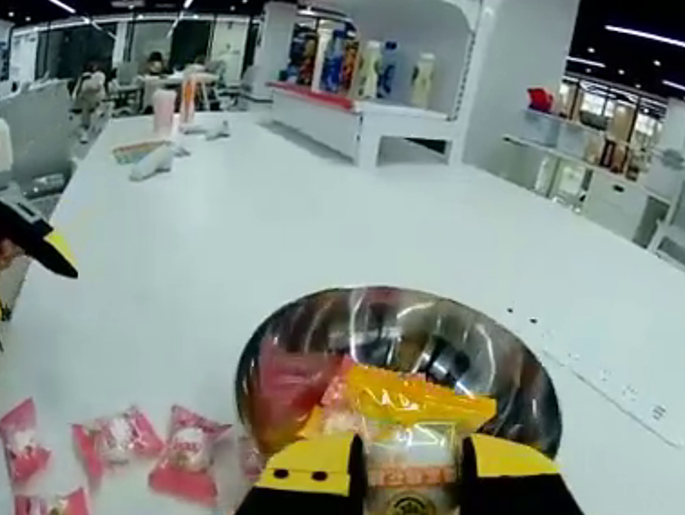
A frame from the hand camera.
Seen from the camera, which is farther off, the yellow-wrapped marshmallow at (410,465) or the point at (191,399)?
the point at (191,399)

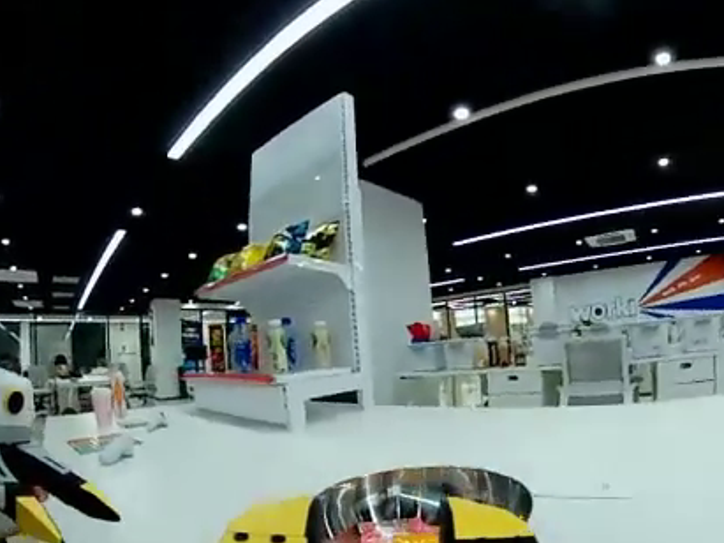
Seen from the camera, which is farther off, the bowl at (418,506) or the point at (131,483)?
the point at (131,483)

